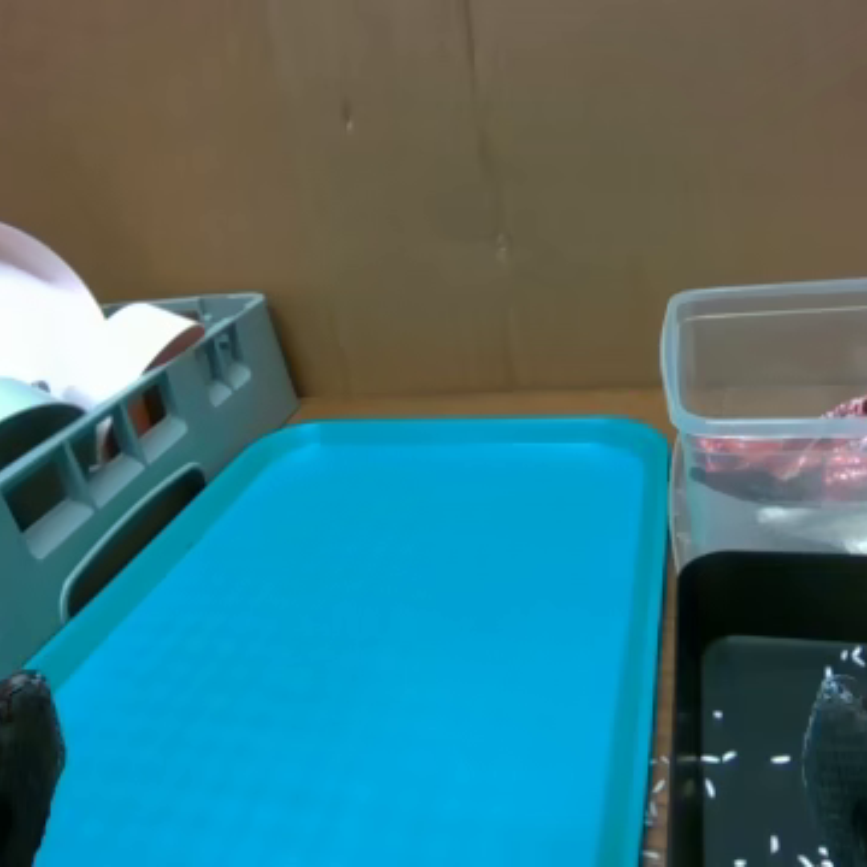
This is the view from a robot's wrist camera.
In this wrist-cam shot, is the teal tray at column 352, row 673 on the left or the right side of the fingers? Answer in JSON. Answer: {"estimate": "left"}
How far apart are the jaw tips and the black tray at column 776, row 610 in centimetres? Answer in JSON. Answer: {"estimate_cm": 29.8}
How far in front of the end effector tip, along its axis, is the teal tray at column 352, row 673 in centimetres? Answer in JSON. Answer: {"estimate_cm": 21.9}
